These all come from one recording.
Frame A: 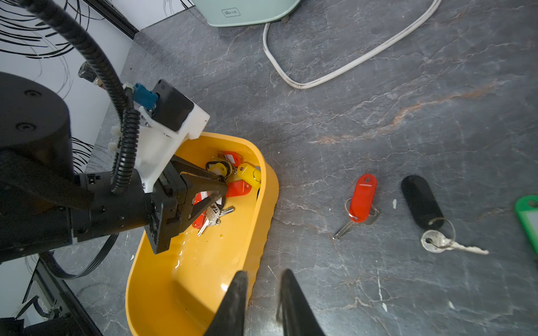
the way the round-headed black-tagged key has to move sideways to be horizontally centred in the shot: left.
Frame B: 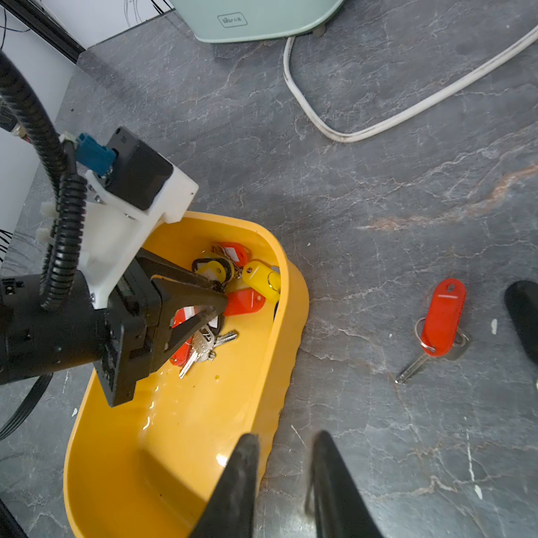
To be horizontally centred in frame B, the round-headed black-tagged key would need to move left.
